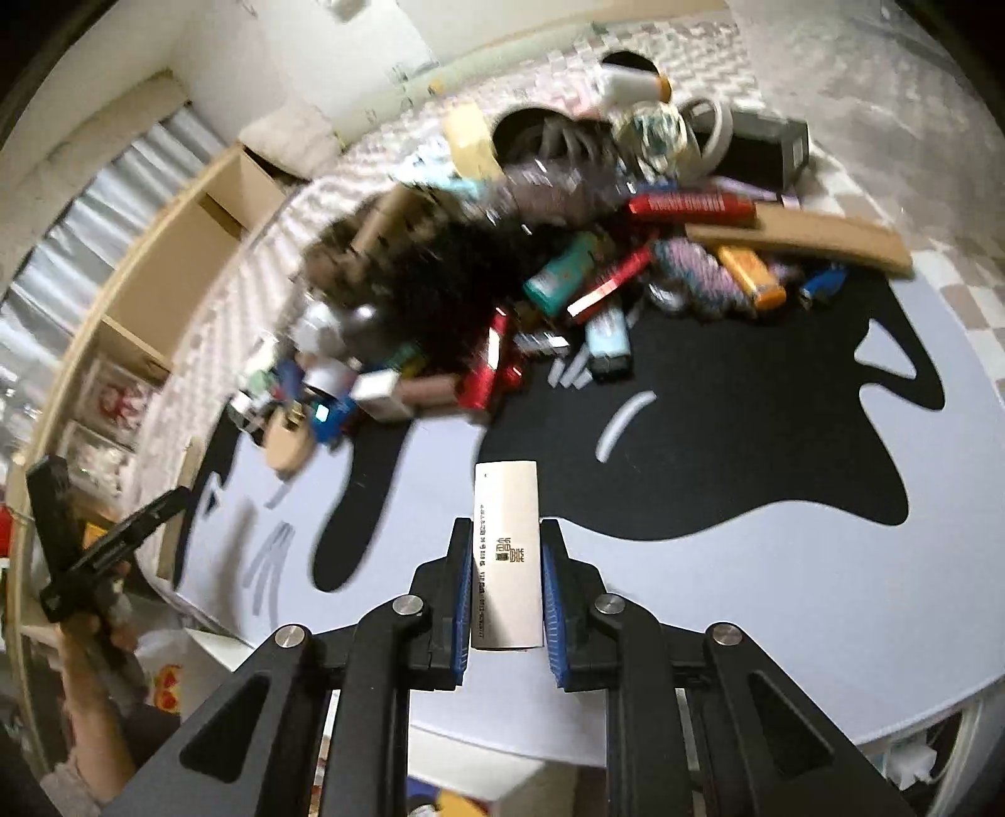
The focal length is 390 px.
Width across the small white rectangular box, please. Answer in cm. Use a full sentence.
Answer: A grasp on the small white rectangular box requires a jaw opening of about 1.8 cm.
What distance is the mat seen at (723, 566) from the camera at? Answer in cm. Use a full sentence.
Answer: In camera coordinates, the mat has a depth of 13.3 cm.
Let me check the distance from the mat to the small white rectangular box seen at (507, 541). Answer in cm. Use a full sentence.
Answer: The real-world distance between the mat and the small white rectangular box is approximately 9.6 cm.
Checking: how far is the curved wooden strip from my camera right now? Answer in cm. Use a full sentence.
Answer: Measured from the camera, the curved wooden strip is 15.7 cm away.
